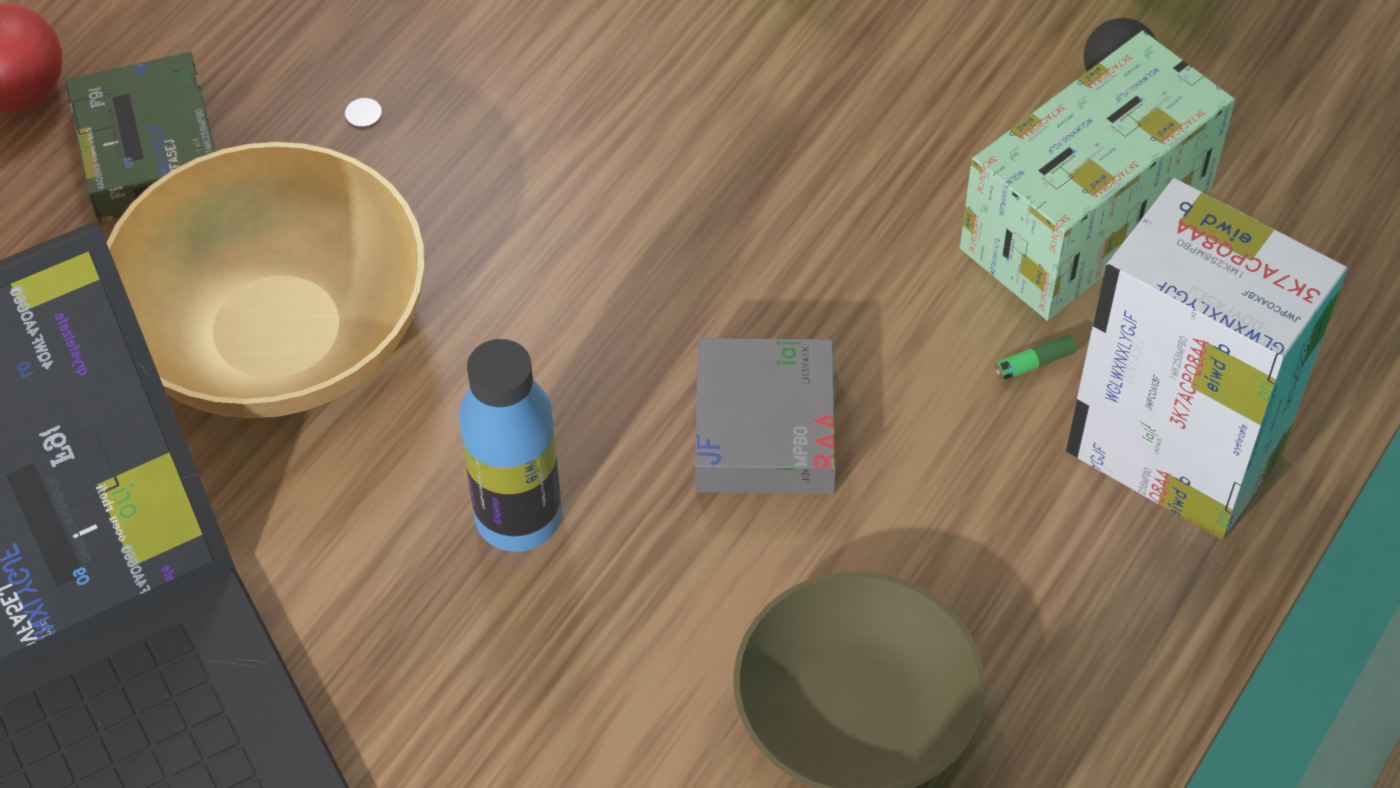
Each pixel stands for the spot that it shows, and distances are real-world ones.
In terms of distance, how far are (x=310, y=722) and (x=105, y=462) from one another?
157 millimetres

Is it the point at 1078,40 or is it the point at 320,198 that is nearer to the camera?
the point at 320,198

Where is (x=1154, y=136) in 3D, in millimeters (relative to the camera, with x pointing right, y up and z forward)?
(238, 135, 1300)

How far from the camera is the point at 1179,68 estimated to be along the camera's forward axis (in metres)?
1.326

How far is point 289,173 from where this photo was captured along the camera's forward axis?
52.82 inches

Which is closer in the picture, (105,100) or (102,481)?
(102,481)

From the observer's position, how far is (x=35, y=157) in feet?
4.588

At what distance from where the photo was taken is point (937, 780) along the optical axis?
3.881 ft

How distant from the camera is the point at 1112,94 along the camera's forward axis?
1.316m

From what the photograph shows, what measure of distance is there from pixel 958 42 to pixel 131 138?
473 mm

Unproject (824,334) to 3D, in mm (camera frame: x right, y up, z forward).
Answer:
(66, 32, 1328)

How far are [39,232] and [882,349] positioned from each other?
0.467 m

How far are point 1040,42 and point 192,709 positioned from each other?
24.35 inches

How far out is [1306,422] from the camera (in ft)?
4.248

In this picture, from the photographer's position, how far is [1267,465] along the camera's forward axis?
125.7 centimetres

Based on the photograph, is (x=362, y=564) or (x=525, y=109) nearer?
(x=362, y=564)

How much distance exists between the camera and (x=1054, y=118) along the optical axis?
130.7 centimetres

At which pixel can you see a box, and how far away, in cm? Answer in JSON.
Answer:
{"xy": [1200, 355], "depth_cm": 115.6}
